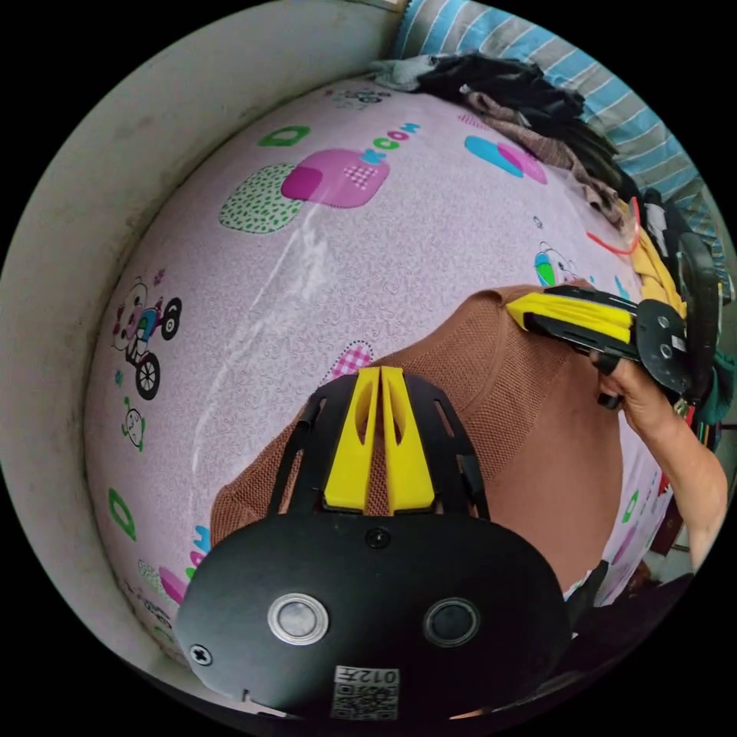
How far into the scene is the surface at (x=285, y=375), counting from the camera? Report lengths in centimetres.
18.7 centimetres
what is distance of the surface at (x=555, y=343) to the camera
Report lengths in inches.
7.6 inches
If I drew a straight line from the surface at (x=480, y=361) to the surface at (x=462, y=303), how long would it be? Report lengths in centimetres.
6.1 centimetres
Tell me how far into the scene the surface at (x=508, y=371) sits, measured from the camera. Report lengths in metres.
0.193 metres
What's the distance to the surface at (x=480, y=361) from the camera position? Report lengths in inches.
7.7 inches
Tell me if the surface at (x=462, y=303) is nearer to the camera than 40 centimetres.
yes
